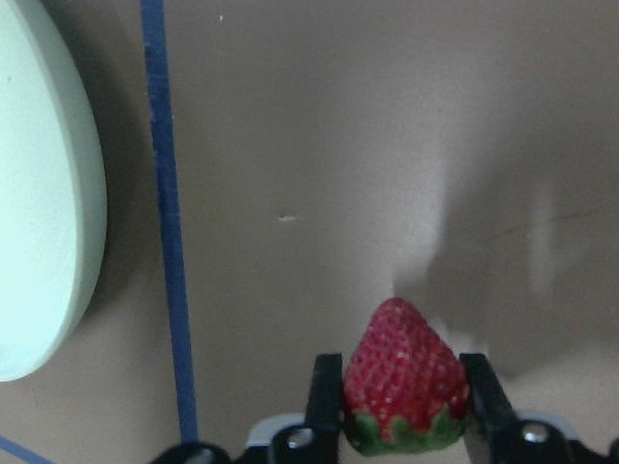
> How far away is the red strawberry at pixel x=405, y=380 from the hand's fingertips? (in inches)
Approximately 1.2 in.
